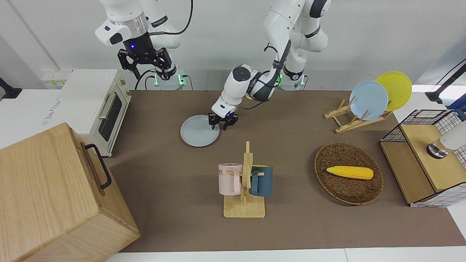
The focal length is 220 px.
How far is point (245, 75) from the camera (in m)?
0.814
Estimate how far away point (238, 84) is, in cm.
81.3
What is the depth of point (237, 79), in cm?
80.6
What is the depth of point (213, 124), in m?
1.041
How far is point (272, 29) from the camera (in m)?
0.819
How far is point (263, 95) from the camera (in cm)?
88.5
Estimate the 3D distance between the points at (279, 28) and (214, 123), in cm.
48.3
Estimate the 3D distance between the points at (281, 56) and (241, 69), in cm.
16.7
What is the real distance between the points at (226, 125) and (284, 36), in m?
0.455
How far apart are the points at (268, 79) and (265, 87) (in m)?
0.031
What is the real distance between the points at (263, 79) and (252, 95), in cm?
7.6
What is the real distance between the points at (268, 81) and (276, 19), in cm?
22.0
